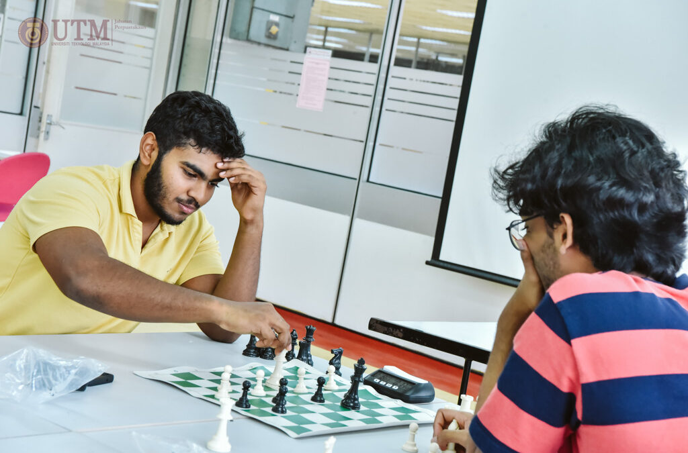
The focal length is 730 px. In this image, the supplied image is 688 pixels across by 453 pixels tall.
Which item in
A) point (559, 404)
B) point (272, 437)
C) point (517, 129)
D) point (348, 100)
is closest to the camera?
point (559, 404)

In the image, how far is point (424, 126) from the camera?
16.6 feet

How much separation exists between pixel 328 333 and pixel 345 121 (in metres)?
1.57

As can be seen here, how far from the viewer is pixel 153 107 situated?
6.25 meters

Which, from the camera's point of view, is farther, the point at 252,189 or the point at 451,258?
the point at 451,258

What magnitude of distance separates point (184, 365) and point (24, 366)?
0.39 meters

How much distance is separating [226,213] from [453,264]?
2075 mm

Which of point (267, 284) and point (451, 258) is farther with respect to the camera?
point (267, 284)

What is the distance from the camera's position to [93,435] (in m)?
1.18

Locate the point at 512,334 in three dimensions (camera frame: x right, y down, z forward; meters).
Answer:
(0.34, 0.22, 1.49)

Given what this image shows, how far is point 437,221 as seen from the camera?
15.9 feet

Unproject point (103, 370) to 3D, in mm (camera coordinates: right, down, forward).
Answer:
(-473, 282, 1438)

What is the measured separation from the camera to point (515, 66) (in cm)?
444

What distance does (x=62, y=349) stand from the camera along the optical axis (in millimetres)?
1626

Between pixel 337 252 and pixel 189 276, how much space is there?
3.11m

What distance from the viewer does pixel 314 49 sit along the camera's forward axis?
5582 millimetres

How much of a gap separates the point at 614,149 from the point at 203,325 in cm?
132

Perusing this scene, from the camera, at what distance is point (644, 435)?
888 millimetres

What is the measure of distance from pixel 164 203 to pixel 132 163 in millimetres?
171

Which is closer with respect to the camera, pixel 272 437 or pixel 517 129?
pixel 272 437

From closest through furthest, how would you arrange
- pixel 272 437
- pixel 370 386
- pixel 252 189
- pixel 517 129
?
1. pixel 272 437
2. pixel 370 386
3. pixel 252 189
4. pixel 517 129

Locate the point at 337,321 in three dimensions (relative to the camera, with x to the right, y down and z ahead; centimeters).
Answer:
(-5, 69, 528)

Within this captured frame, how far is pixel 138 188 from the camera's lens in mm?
2055
